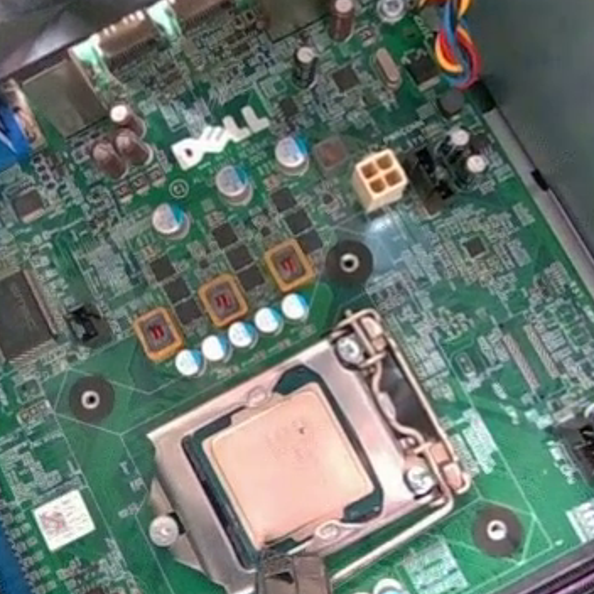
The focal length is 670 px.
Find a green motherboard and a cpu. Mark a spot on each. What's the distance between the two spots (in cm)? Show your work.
Green motherboard: at (48, 213), depth ≈ 18.0 cm
Cpu: at (291, 469), depth ≈ 16.2 cm
Offset in the image plane ≈ 9.2 cm
Depth offset = 18.0 − 16.2 = 1.8 cm
Distance = √(offset in the image plane² + depth offset²) = √(9.2² + 1.8²) = 9.4 cm
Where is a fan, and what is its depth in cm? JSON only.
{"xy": [24, 34], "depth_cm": 12.7}
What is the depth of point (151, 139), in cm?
18.1
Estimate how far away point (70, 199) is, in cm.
18.0
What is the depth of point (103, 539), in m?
0.17
